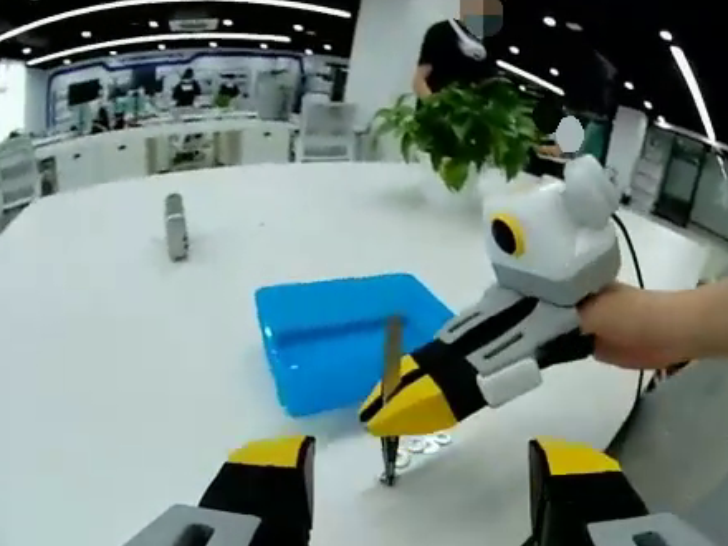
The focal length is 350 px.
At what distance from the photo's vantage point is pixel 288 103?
321.1 centimetres

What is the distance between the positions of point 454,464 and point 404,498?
0.048 m

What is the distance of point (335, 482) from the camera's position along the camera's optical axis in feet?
0.674

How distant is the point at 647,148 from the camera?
3.727 meters

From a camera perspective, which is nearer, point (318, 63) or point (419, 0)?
point (419, 0)

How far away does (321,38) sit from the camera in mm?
4414

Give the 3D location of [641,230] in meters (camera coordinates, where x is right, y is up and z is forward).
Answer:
(0.993, 0.157, 0.970)

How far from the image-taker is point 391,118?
0.754 m

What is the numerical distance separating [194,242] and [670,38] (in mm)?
4396

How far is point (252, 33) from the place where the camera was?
4191mm

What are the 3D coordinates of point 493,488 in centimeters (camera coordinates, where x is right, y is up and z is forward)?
(8.4, -15.3, 20.0)

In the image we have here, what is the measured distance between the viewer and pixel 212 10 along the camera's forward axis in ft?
12.203

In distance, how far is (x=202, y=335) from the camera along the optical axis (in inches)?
12.94

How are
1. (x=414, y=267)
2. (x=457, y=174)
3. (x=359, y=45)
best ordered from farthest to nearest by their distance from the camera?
(x=359, y=45) → (x=457, y=174) → (x=414, y=267)

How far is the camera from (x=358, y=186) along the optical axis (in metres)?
0.925

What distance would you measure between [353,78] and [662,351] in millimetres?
4033

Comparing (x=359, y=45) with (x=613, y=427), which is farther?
(x=359, y=45)

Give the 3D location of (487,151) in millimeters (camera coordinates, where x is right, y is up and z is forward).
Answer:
(257, 264, 685)

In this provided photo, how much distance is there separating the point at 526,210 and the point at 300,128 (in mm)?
2889

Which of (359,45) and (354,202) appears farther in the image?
(359,45)

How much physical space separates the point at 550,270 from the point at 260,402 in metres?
0.234

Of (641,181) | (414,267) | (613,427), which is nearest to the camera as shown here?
(613,427)

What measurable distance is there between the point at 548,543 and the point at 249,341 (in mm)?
314
